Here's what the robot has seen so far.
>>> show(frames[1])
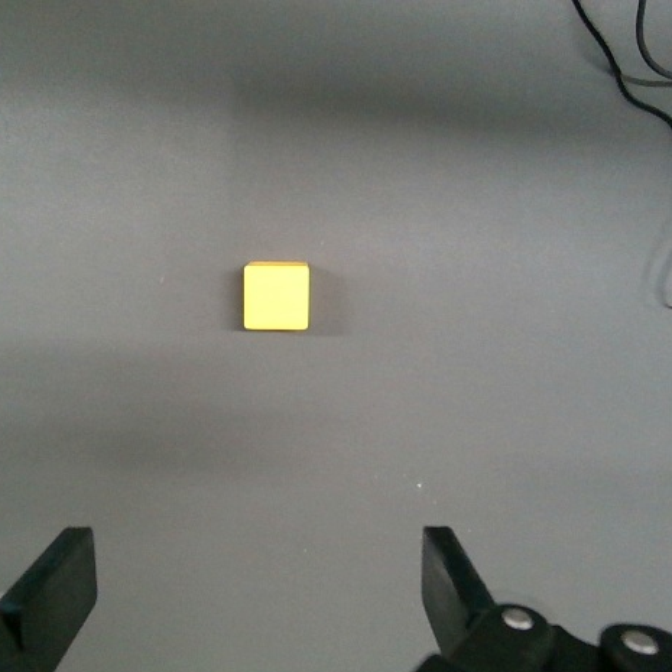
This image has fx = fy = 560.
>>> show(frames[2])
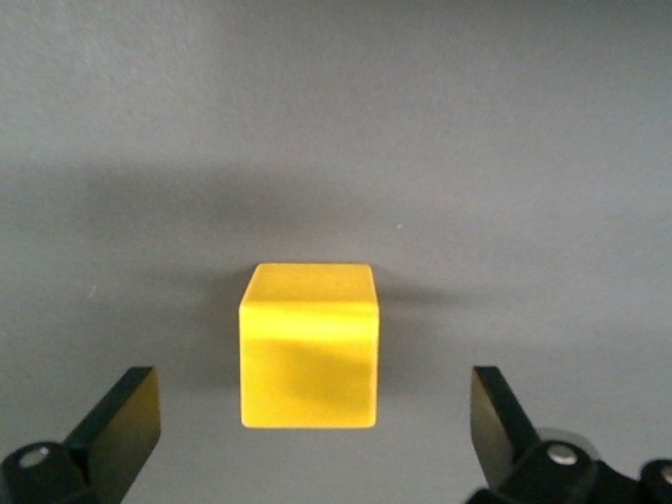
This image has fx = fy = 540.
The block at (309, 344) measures 0.049 m across.
